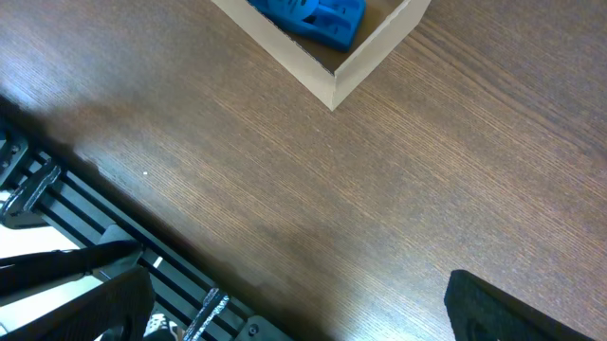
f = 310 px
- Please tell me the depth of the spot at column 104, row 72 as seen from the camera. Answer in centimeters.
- approx. 35.9 cm
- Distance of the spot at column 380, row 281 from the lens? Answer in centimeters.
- approx. 31.7 cm
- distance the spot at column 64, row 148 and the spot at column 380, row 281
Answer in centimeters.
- approx. 38.7 cm
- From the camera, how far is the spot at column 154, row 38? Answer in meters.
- approx. 0.357 m
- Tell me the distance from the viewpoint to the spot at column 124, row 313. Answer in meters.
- approx. 0.080 m
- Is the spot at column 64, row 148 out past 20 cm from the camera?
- yes
